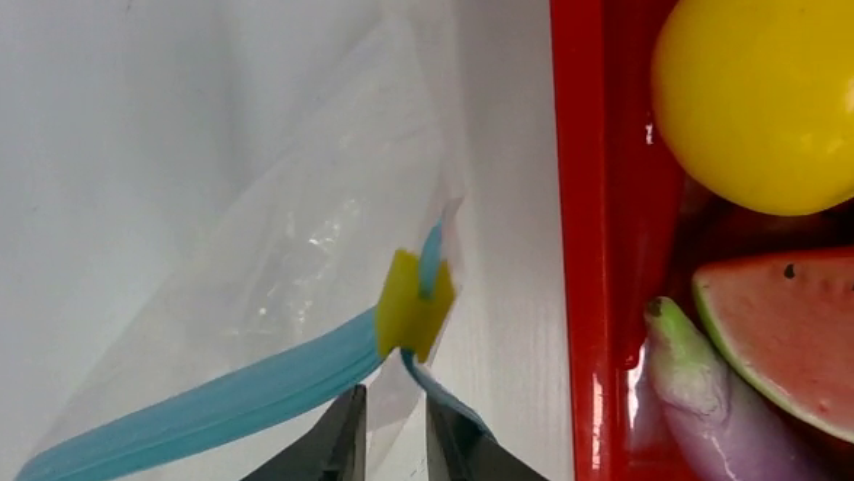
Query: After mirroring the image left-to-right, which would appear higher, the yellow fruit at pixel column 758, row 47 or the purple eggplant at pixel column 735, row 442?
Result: The yellow fruit.
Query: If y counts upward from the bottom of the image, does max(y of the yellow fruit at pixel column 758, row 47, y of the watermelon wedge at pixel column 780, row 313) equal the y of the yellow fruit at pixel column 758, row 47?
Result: Yes.
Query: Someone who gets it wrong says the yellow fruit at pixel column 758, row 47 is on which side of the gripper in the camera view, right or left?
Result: Left.
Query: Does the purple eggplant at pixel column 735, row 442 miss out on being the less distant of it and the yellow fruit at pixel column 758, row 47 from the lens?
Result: Yes.
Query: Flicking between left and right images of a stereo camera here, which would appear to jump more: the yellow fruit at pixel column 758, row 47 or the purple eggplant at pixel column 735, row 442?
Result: The yellow fruit.
